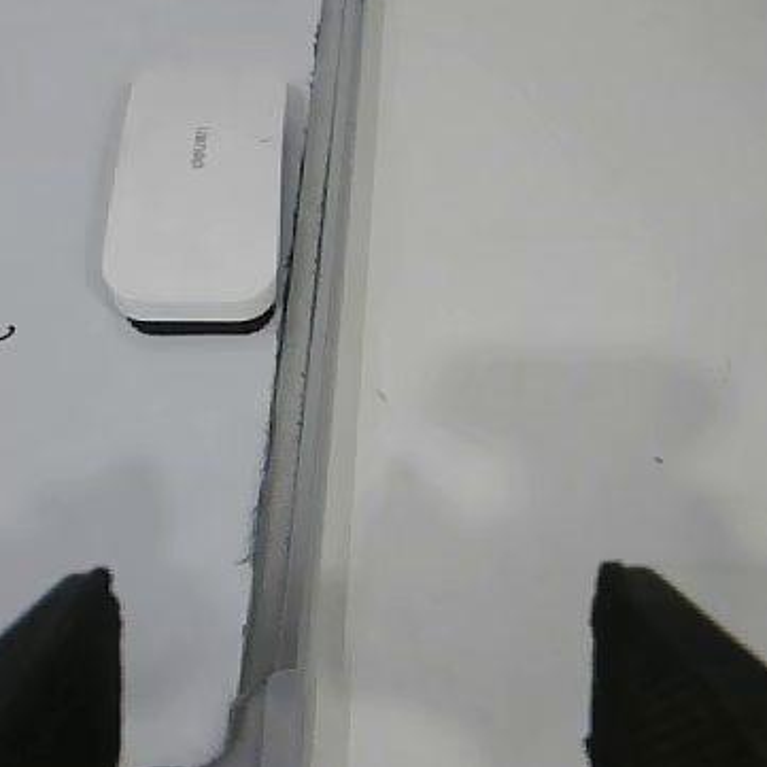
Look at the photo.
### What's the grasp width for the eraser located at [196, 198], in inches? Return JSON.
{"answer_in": 2.4}

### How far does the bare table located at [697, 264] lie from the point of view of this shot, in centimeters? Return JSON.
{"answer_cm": 40.9}

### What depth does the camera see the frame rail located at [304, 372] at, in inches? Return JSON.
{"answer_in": 14.3}

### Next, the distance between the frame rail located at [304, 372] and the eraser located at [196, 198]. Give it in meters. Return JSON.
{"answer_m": 0.074}

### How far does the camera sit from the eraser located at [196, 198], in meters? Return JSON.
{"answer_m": 0.370}

